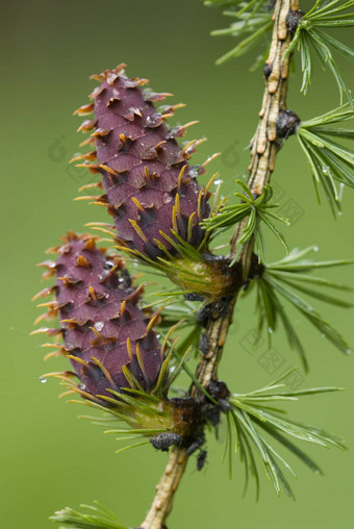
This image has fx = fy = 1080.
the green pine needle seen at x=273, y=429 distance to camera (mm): 160
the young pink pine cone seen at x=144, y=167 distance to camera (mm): 147
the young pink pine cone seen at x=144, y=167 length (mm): 26
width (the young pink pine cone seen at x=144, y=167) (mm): 14
